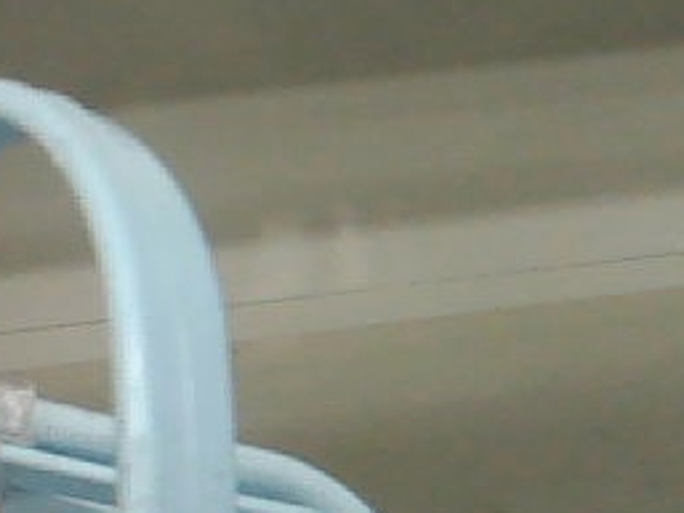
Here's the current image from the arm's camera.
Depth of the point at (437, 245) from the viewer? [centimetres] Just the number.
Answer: 66.2
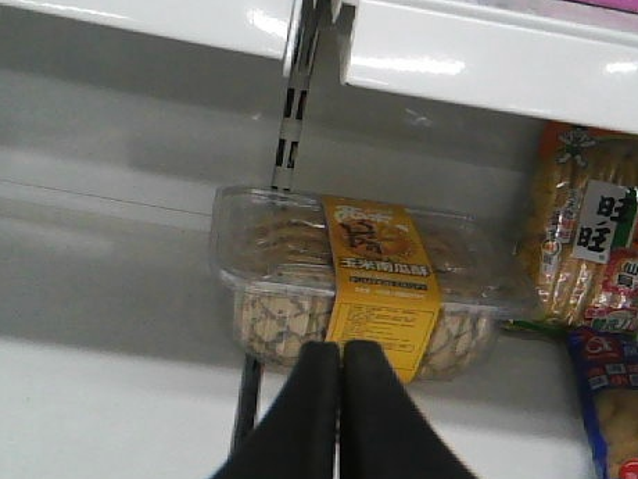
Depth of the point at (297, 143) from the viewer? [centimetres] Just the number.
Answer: 64.5
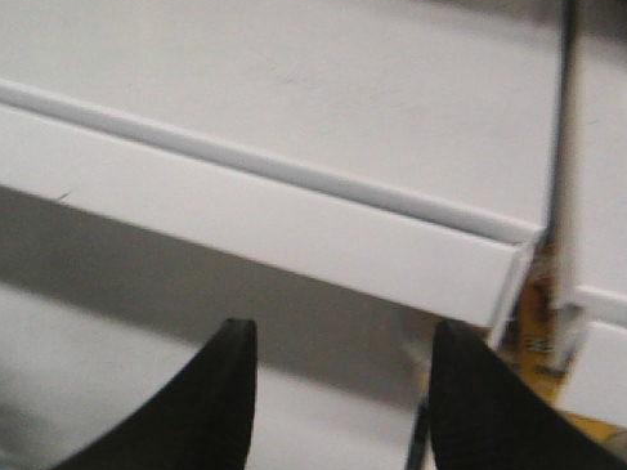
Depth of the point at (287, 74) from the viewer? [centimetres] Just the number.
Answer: 25.4
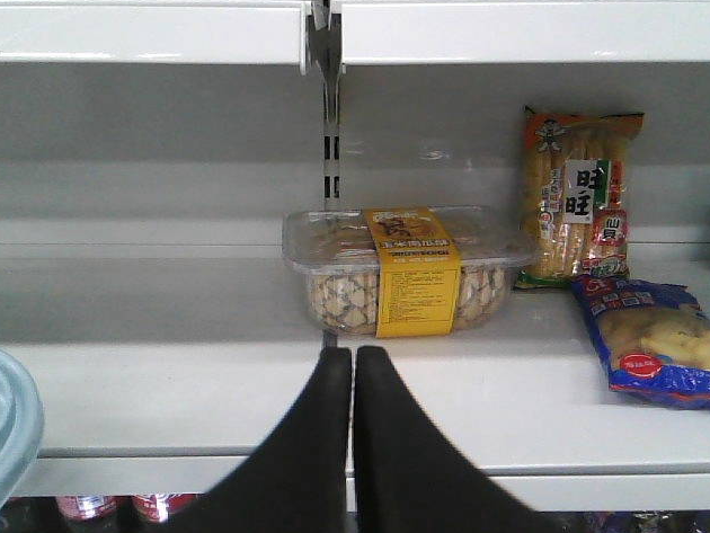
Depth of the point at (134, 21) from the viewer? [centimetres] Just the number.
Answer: 28.4
